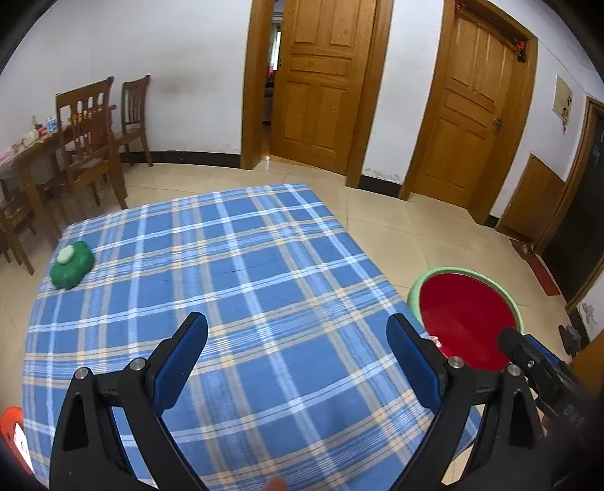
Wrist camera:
nearer of pixel <279, 421> and pixel <462, 318>: pixel <279, 421>
nearer of pixel <169, 303> and pixel <167, 231>: pixel <169, 303>
direct distance pixel <462, 318>–pixel <382, 115>: 1469 millimeters
depth reading for pixel <461, 98>: 1243 millimeters
pixel <167, 231> → pixel <377, 220> length: 1355 millimeters
